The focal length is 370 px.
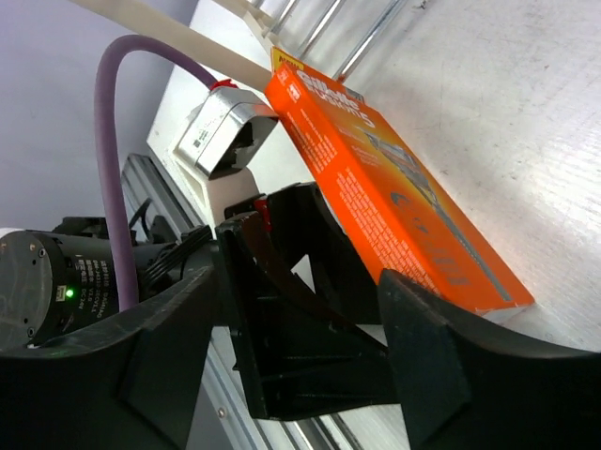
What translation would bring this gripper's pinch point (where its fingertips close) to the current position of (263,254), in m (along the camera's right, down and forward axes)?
(-0.013, -0.005, 0.017)

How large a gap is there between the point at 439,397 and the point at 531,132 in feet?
0.621

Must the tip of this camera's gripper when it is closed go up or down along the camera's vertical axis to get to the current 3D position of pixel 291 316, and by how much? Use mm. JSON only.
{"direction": "down", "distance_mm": 25}

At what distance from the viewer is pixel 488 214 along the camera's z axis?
222 mm

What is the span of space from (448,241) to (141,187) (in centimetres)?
55.2

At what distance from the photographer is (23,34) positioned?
1.615 feet

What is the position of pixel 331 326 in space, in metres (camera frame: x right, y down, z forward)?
(0.015, 0.047, 0.169)

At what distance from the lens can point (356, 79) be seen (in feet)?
1.018

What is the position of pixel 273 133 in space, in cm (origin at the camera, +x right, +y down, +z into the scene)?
(-2.5, -9.3, 38.0)

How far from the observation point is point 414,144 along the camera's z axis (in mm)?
264

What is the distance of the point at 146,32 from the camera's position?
0.199 metres

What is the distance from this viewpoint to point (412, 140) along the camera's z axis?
26.5 centimetres

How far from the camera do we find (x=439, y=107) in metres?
0.254

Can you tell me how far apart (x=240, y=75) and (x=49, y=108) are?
1.533ft

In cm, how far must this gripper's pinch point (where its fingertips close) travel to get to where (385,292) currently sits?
3.8

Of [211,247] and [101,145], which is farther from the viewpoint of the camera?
[211,247]

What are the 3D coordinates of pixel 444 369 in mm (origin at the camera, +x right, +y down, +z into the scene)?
(31, 31, 78)

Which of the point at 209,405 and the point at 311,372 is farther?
the point at 209,405

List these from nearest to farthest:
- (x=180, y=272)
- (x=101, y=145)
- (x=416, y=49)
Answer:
(x=101, y=145)
(x=180, y=272)
(x=416, y=49)

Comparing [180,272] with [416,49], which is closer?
[180,272]

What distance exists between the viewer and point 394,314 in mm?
119

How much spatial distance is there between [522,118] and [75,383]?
0.246m

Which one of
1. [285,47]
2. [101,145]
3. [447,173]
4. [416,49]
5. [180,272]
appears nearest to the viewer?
[101,145]

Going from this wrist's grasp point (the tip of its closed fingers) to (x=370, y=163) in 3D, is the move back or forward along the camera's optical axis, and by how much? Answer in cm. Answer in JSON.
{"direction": "forward", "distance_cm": 3.4}

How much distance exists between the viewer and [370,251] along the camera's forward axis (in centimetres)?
16.1

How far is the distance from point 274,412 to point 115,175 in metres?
0.131

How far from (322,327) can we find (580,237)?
0.464 ft
